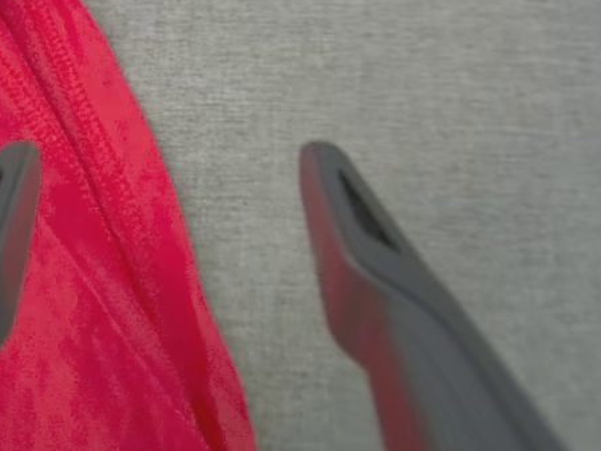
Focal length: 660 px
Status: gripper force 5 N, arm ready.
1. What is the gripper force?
5 N
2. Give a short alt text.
Gripper over red cloth on grey fabric
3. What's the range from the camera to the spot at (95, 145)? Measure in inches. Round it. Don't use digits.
Seven inches.
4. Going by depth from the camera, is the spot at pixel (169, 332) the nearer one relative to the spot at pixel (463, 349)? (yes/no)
No.
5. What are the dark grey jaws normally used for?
Gripping objects
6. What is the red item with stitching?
A piece of fabric, likely clothing
